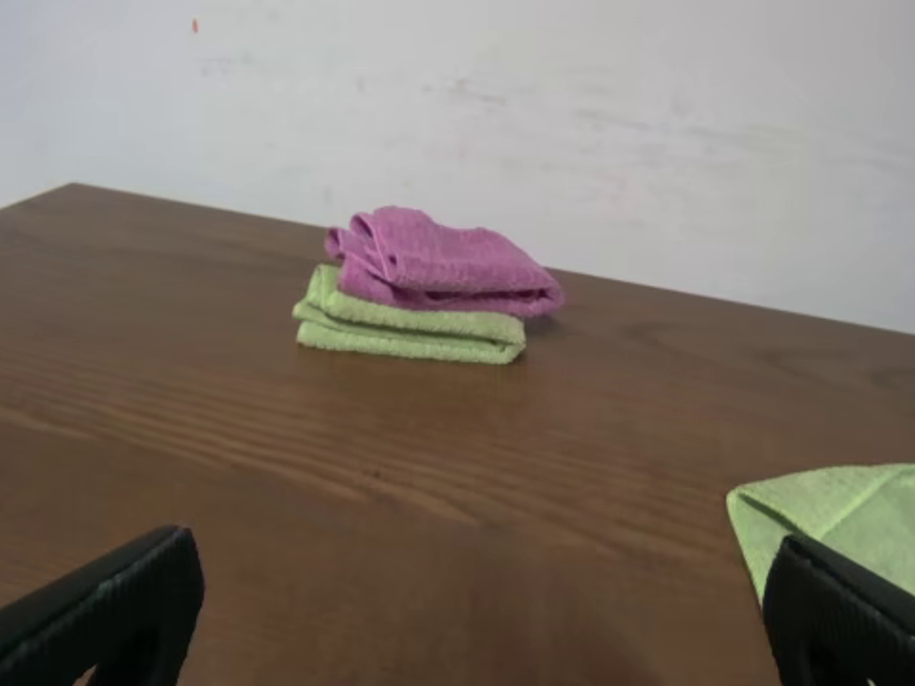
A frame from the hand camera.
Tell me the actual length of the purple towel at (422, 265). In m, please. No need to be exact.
Probably 0.17 m.

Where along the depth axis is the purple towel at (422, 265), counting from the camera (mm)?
About 421 mm.

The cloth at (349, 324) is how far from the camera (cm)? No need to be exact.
Somewhere near 44 cm.

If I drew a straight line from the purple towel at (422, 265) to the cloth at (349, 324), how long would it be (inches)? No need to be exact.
About 3 in.

